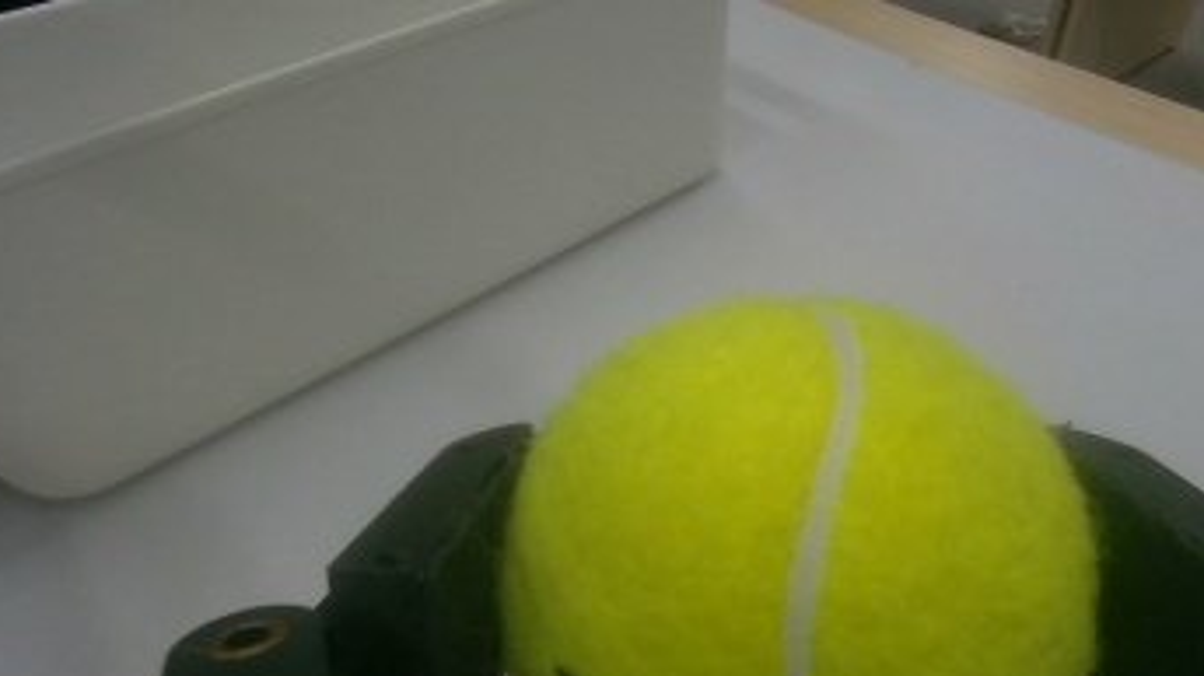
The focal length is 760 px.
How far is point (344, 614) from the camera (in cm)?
6.6
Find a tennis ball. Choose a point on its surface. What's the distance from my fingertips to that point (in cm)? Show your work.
Where the fingertips would meet: at (776, 464), depth ~ 11.2 cm
Tennis ball: at (796, 576), depth ~ 6.6 cm
Forward = object depth - fingertip depth = 6.6 - 11.2 = -4.6 cm
Right of the fingertips ~ -0.2 cm
Down from the fingertips ~ 0.7 cm
Total distance = sqrt(forward**2 + right**2 + down**2) = sqrt((-4.6)**2 + (-0.2)**2 + 0.7**2) = 4.7 cm
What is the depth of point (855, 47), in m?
0.407
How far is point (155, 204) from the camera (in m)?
0.183
